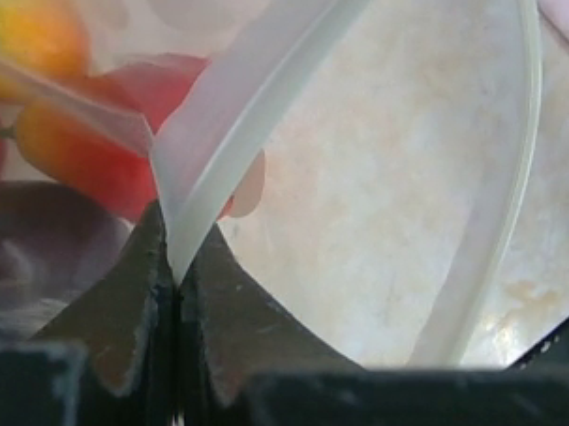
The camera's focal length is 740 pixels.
camera depth of the point at (x=449, y=258):
491 mm
additional distance the point at (x=374, y=213) beyond the point at (x=42, y=186):
214 mm
the point at (x=207, y=259) or the point at (x=359, y=269) in front:
the point at (x=207, y=259)
more distant: the point at (x=500, y=338) or the point at (x=284, y=199):
the point at (x=500, y=338)
Distance (the point at (x=284, y=199), the point at (x=449, y=258)):
131 mm
